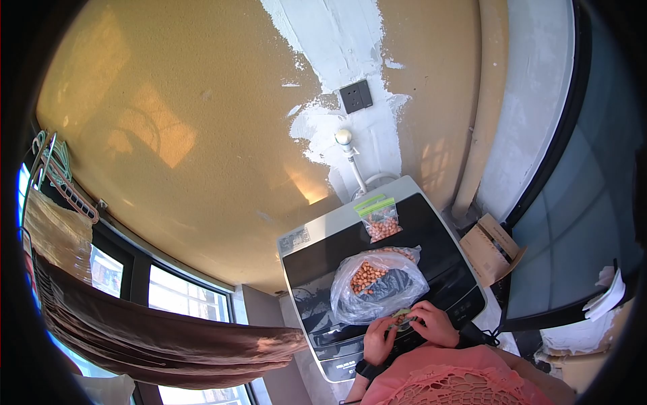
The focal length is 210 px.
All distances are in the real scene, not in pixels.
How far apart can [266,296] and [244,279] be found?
1.175ft

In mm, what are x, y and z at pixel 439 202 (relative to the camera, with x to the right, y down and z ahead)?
(703, 27, 1271)

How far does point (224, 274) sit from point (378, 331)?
0.984 m

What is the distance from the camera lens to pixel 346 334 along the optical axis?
0.597 metres

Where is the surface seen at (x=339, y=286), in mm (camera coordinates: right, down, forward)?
(12, 221, 483)

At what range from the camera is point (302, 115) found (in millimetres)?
550

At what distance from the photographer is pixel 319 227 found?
27.43 inches

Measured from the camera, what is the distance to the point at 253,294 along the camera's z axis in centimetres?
122.4

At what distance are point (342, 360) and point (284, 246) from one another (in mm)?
423

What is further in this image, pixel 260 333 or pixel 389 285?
pixel 389 285

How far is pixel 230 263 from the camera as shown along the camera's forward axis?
0.967 m

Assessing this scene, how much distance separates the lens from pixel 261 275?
1179 mm

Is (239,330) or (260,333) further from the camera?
(260,333)

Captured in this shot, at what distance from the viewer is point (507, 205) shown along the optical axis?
90.4 cm

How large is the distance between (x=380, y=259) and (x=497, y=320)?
3.793 feet

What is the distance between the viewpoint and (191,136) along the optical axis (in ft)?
1.494

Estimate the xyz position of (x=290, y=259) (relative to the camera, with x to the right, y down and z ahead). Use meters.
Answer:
(-0.152, 0.212, 0.680)

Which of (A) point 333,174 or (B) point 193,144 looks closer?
(B) point 193,144

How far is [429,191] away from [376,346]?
95.2 centimetres

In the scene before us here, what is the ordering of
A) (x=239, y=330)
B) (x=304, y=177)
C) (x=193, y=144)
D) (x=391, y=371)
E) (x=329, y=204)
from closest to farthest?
(x=391, y=371)
(x=239, y=330)
(x=193, y=144)
(x=304, y=177)
(x=329, y=204)

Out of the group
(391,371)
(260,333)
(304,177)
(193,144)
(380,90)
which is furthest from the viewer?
(304,177)

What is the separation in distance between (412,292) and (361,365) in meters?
0.236

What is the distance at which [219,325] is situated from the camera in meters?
0.307
